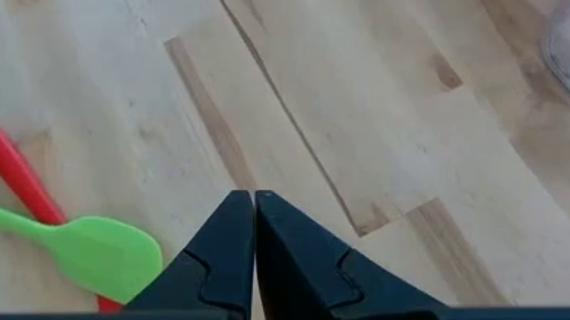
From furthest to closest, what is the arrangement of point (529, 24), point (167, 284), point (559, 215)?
point (529, 24)
point (559, 215)
point (167, 284)

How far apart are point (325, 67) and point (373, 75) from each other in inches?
1.03

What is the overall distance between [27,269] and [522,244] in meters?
0.257

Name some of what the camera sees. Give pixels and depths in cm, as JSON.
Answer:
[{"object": "green spoon", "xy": [28, 225], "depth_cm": 25.4}]

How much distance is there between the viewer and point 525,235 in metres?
0.241

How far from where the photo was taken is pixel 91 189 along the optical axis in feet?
0.870

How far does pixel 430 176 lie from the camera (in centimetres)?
25.2

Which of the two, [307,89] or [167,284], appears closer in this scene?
[167,284]

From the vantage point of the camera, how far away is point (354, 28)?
0.276 metres

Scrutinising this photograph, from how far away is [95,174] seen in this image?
10.52 inches

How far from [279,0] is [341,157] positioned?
0.103 meters

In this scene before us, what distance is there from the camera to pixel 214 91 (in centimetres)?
27.4

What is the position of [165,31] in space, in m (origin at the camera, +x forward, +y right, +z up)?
(0.287, -0.074, 0.080)

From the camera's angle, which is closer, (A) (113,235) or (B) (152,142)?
(A) (113,235)

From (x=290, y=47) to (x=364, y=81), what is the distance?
0.046 m

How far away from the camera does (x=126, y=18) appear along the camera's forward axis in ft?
0.957

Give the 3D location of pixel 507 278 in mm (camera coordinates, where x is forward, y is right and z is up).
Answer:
(237, 100, -54)

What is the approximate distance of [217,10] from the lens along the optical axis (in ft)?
0.941
